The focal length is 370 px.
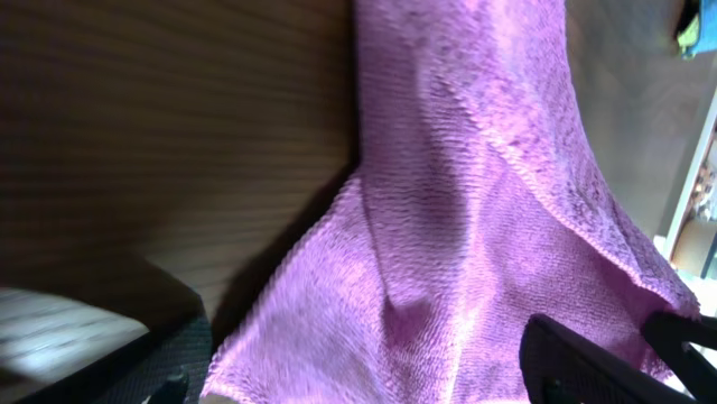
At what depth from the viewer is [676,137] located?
0.597 m

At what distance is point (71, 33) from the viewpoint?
0.214ft

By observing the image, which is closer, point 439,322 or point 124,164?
point 124,164

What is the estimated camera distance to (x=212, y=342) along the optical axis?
10.2 centimetres

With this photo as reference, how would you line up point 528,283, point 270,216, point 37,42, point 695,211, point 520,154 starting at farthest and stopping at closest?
point 695,211 > point 528,283 > point 520,154 > point 270,216 > point 37,42

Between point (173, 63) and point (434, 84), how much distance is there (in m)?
0.069

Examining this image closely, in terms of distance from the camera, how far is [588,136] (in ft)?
0.930

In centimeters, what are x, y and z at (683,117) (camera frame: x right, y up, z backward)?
(53.3, 14.1, -59.5)

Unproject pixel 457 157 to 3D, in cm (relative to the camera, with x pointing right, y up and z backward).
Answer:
(2.9, 1.4, -11.2)

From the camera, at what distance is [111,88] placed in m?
0.071

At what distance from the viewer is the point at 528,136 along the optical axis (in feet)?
0.402

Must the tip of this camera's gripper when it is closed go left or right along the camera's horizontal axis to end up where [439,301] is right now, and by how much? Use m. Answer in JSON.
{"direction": "right", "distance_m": 0.027}

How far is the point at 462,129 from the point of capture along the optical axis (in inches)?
4.37

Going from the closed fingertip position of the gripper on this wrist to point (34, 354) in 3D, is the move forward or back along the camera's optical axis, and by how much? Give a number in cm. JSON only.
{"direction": "back", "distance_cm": 2.1}

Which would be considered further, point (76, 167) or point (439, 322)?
point (439, 322)

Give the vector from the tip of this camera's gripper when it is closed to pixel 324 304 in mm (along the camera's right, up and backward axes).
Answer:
(-11, 0, -24)

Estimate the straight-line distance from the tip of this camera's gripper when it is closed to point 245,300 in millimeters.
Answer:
35

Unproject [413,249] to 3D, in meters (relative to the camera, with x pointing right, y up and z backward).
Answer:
(0.017, -0.015, -0.120)

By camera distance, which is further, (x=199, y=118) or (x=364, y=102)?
(x=364, y=102)

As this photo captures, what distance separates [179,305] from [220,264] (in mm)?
14

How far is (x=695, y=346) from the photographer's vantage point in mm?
174

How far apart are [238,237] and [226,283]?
0.044 feet

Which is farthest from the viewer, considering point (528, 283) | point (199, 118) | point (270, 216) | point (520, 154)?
point (528, 283)

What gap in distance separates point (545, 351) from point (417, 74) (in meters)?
0.081

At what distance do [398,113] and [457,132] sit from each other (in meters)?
0.019

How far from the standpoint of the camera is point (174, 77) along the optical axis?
79 millimetres

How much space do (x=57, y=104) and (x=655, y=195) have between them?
2.596ft
